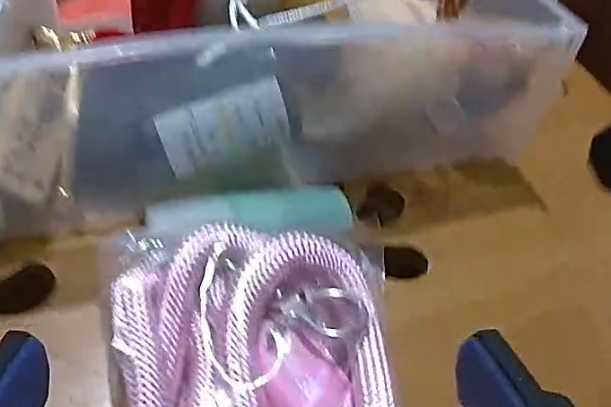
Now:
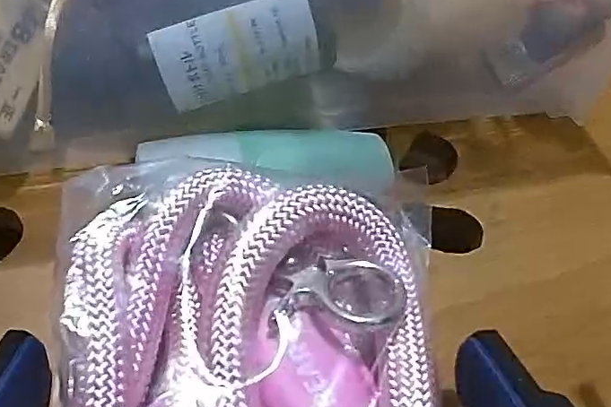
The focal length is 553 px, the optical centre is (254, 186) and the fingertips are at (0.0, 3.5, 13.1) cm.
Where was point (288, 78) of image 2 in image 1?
[265, 148]
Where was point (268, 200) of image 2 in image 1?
[258, 248]
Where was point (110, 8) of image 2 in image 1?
[121, 97]
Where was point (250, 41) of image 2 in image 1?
[235, 123]
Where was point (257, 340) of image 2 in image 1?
[259, 353]
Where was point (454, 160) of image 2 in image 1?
[402, 205]
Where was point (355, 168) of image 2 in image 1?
[321, 217]
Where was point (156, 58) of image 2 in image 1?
[161, 138]
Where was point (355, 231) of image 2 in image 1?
[326, 268]
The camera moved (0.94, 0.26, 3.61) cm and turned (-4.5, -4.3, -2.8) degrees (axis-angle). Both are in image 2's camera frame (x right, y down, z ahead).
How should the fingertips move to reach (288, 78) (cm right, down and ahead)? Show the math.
In image 1: (265, 148)
Lens distortion: too large to triangulate
Depth ~ 14.7 cm
Right of the camera = (x - centre x) * depth / focal length = (288 - 254) * 14.7 / 553 = 0.9 cm
Down from the camera = (y - centre y) * depth / focal length = (78 - 186) * 14.7 / 553 = -2.9 cm
From the fingertips = (right, down, depth) - fingertips = (0.9, -2.9, 14.7) - (0.0, 3.5, 13.1) = (0.9, -6.4, 1.6) cm
Between the fingers? no
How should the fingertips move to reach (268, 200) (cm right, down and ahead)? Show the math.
In image 1: (258, 248)
Lens distortion: small
Without the rotation = (258, 248) rotated by (4.5, 4.3, 2.8) degrees = (297, 206)
Disparity in x = 297 - 268 = 29 px
Pixels from centre = 297 - 254 = 43 px
Depth = (focal length * move right - pixels from centre * move ahead) / disparity = (553 * 0.94 - 43 * 3.61) / 29 = (519.82 - 155.23) / 29 = 364.59 / 29 = 12.6 cm
Right of the camera = (x - centre x) * depth / focal length = (268 - 254) * 12.6 / 553 = 0.3 cm
Down from the camera = (y - centre y) * depth / focal length = (200 - 186) * 12.6 / 553 = 0.3 cm
From the fingertips = (right, down, depth) - fingertips = (0.3, 0.3, 12.6) - (0.0, 3.5, 13.1) = (0.3, -3.2, -0.5) cm
Between the fingers? no
